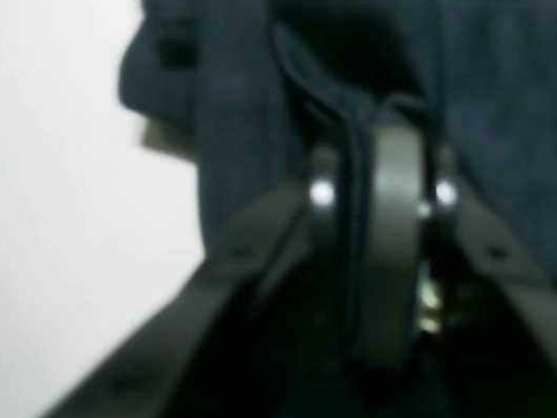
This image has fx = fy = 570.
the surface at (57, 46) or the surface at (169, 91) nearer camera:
surface at (169, 91)
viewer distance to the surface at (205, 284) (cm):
7.9
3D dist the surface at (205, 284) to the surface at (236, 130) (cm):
6.5
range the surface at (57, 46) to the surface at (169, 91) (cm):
5.3
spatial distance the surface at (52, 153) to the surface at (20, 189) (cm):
1.5
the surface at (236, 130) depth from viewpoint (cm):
13.7
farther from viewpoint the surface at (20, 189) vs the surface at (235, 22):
surface at (20, 189)
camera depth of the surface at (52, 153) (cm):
18.0
